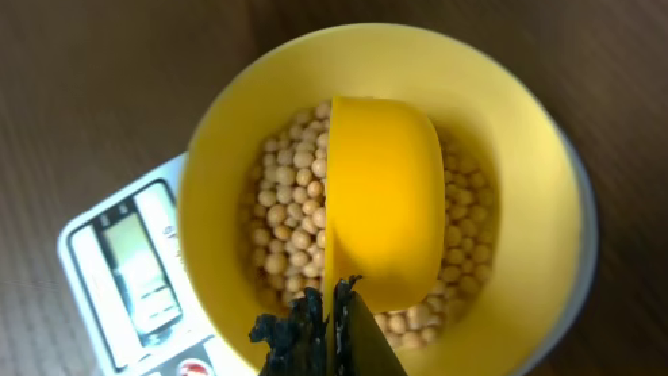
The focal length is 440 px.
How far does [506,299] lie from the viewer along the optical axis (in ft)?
0.47

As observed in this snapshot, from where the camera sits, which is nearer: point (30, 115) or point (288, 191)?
point (288, 191)

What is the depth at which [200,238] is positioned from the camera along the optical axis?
140 mm

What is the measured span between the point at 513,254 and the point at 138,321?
0.15 m

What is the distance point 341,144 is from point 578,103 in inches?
6.83

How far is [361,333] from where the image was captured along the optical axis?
7.4 cm

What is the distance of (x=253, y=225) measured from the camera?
6.48 inches

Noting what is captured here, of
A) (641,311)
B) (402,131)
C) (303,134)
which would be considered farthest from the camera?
(641,311)

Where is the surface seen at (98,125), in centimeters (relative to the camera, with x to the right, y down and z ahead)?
(-12.8, -3.4, 23.1)

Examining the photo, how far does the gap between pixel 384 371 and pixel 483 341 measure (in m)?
0.09

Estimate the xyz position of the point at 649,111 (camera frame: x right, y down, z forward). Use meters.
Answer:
(0.160, -0.039, 0.227)

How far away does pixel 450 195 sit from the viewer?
6.53 inches

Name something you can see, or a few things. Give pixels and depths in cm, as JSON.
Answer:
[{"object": "beans", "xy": [283, 215], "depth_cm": 16.3}, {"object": "scoop", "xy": [384, 204], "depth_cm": 10.7}]

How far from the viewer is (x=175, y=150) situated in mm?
227

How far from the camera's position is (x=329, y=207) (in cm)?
10.5

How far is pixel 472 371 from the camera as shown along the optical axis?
127mm

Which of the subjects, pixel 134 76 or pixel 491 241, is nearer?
pixel 491 241

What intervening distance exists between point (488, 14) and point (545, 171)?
0.472 ft
